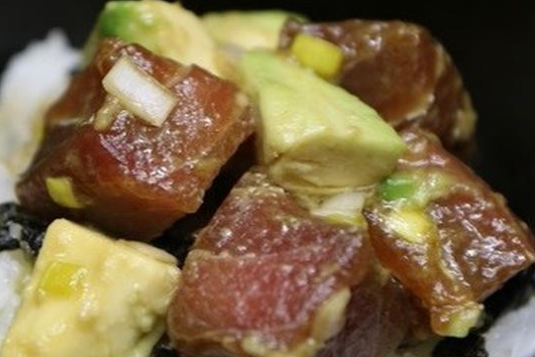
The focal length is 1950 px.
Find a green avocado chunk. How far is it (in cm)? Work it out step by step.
Position in the image: (315, 129)
Opposite edges: (240, 65), (380, 178)
Span in the image = sqrt((380 - 240)^2 + (178 - 65)^2) = 180 px
Actual span ≈ 2.4 cm
Depth = focal length * actual span / span in the image = 1950 * 2.4 / 180 = 26.0 cm
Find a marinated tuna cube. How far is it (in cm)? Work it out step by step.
Position in the image: (278, 293)
Opposite edges: (193, 247), (389, 350)
Span in the image = sqrt((389 - 193)^2 + (350 - 247)^2) = 221 px
Actual span ≈ 2.7 cm
Depth = focal length * actual span / span in the image = 1950 * 2.7 / 221 = 23.8 cm
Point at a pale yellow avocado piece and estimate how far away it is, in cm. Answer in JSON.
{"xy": [85, 320], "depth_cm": 23.8}
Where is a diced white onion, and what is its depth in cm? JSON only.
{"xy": [139, 92], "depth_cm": 25.6}
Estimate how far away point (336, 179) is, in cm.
25.5
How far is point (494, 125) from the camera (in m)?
0.306
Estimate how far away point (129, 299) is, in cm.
24.0
